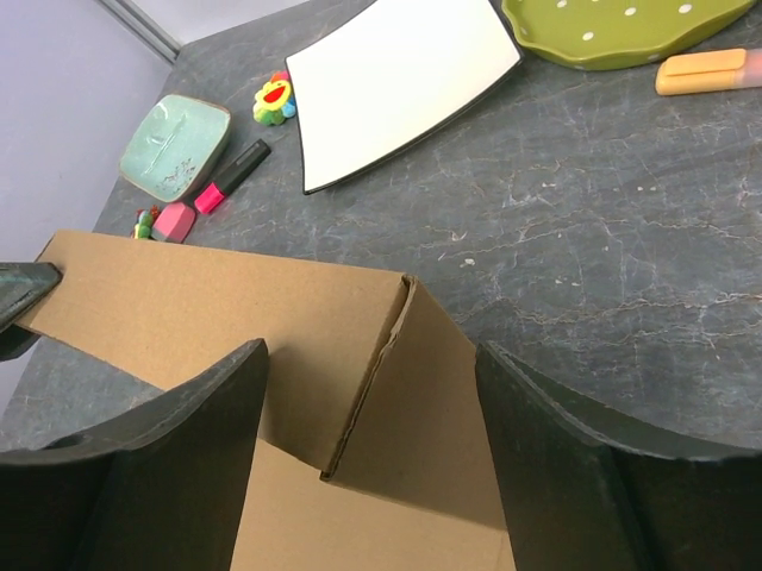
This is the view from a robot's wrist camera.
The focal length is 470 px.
The sideways direction that takes the gripper toward the green dotted plate @ x=584, y=35 is right.
the box @ x=372, y=403 is the destination; in depth from the camera, the green dotted plate @ x=584, y=35 goes closer
Toward the box @ x=372, y=403, the green dotted plate @ x=584, y=35 must move in the image in this vertical direction: down.
Compared with the green dotted plate @ x=584, y=35, the box @ x=372, y=403 sits to the left in the photo.
